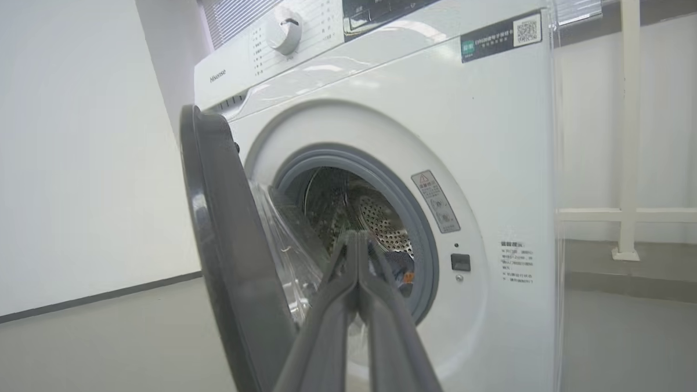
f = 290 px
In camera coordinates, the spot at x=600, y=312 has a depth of 83.8 centimetres.
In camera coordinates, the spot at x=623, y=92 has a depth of 94.5 centimetres.
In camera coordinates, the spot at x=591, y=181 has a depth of 103.3 centimetres.
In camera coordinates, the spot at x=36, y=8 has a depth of 121.9 centimetres.
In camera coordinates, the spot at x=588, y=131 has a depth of 101.8 centimetres.
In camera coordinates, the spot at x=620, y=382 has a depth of 59.9 centimetres.
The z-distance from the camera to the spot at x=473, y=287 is 33.9 centimetres.
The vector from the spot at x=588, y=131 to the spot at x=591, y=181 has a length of 18.2 centimetres.
